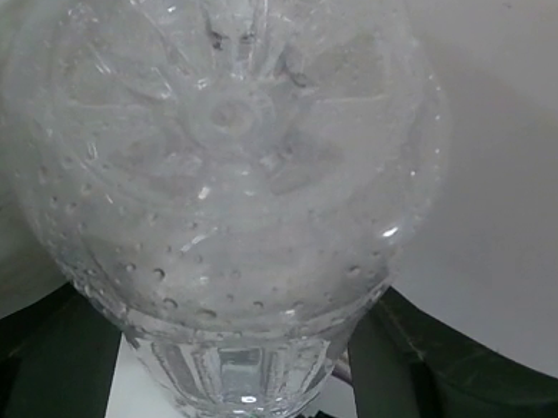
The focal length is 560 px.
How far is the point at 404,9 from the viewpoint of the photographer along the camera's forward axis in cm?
15.0

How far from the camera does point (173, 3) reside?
0.313ft

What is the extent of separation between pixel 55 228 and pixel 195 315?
2.8cm

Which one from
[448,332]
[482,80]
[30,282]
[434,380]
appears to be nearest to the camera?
[434,380]

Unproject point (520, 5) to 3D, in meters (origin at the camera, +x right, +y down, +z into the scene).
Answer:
(0.059, -0.050, 0.139)

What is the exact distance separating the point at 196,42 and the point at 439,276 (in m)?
0.098

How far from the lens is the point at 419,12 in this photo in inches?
5.88

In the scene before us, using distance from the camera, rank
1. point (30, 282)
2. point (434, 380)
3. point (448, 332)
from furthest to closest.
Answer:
point (30, 282) > point (448, 332) > point (434, 380)

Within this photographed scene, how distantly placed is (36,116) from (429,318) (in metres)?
0.075

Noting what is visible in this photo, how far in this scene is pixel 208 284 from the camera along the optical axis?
0.087m

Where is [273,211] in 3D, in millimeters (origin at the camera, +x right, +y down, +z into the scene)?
(-1, 0, 91)

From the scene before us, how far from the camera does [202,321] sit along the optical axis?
8.8 centimetres

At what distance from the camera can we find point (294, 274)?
0.090m

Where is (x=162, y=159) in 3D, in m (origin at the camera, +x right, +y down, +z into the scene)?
(-0.019, -0.008, 0.092)

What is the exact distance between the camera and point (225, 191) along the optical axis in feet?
0.299

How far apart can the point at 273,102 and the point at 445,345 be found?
0.049m

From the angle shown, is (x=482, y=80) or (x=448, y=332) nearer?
(x=448, y=332)

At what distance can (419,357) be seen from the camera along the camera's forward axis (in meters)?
0.084

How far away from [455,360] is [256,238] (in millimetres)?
35

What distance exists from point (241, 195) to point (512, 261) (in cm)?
8.7

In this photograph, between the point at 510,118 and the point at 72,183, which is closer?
the point at 72,183

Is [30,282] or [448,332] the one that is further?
[30,282]

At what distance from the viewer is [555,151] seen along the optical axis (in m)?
0.134
